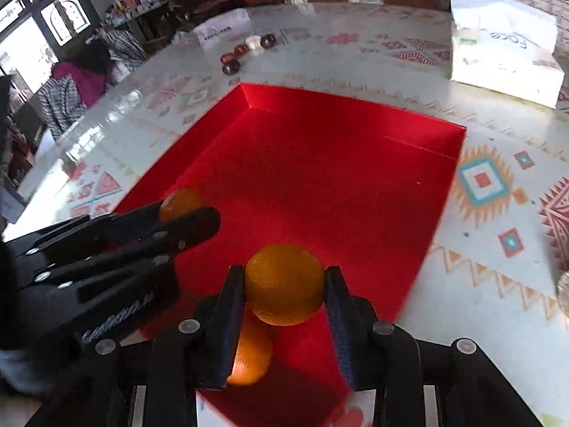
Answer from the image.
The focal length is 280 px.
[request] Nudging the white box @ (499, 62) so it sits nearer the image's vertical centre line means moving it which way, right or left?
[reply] Left.
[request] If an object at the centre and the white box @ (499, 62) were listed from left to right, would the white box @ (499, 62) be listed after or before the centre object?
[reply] After.
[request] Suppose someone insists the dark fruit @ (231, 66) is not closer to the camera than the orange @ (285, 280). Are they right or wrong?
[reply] Right.
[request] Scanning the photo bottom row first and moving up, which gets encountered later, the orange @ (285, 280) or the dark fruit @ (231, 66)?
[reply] The dark fruit.
